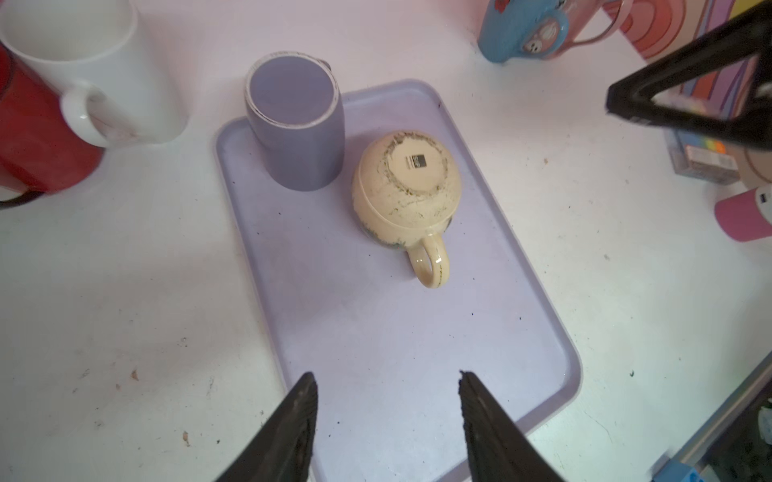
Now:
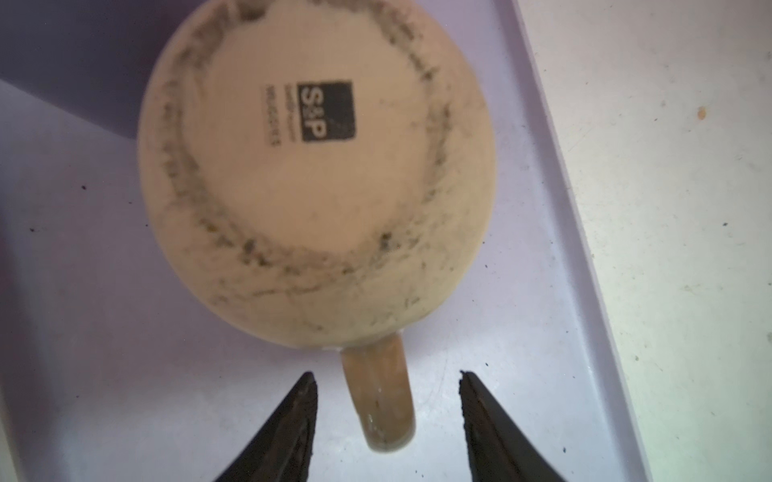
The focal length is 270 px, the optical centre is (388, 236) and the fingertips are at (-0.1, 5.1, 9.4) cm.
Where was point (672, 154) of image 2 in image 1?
[537, 178]
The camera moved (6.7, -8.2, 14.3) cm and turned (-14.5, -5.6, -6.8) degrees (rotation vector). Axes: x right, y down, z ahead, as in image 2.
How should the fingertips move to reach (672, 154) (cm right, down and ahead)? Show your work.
Match in image 1: (537, 178)
Lens distortion: small
With the camera's turn undone = (537, 178) rotated by (14.5, 5.6, 6.8) degrees = (600, 118)
Parallax in x = 600 - 672 = -72 px
Pixels from centre = 600 - 388 = 212 px
Depth = (focal length · move right - pixels from centre · move ahead) / parallax = (270 · 6.7 - 212 · 14.3) / (-72) = (1809 - 3031.6) / (-72) = -1222.6 / (-72) = 17.0 cm
Right of the camera ≈ 17.9 cm
Down from the camera ≈ -4.8 cm
From the fingertips = (right, down, depth) - fingertips = (17.9, -4.8, 17.0) - (-0.1, 5.1, 9.4) = (18.0, -9.9, 7.6) cm
Would the fingertips close on that exact spot? no
